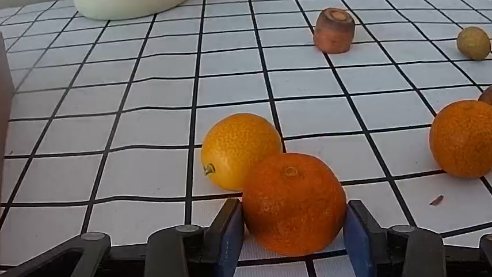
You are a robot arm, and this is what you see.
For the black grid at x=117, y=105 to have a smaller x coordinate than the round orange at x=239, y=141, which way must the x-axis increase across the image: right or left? Right
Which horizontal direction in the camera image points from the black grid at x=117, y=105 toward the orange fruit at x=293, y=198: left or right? Right
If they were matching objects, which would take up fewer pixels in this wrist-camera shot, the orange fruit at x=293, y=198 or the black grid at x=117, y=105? The black grid
